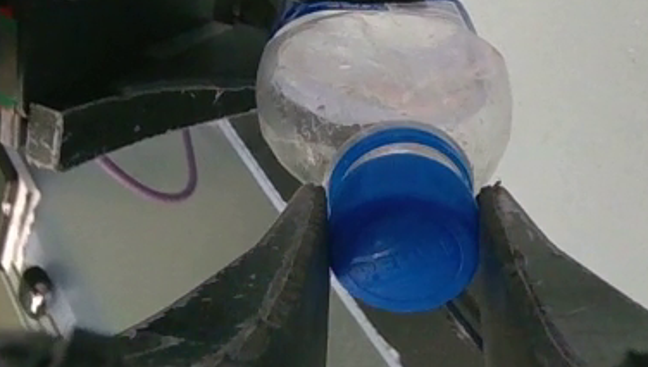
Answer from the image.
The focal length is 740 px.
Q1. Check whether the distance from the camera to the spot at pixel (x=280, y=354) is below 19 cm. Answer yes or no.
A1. Yes.

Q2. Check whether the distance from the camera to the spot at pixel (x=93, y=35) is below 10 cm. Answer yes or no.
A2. No.

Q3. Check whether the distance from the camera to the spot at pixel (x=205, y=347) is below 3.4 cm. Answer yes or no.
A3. No.

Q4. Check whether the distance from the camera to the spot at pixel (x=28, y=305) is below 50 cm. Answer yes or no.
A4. No.

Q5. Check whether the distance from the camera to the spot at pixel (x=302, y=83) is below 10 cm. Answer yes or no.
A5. No.

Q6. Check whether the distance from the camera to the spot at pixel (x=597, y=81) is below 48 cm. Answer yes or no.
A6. Yes.

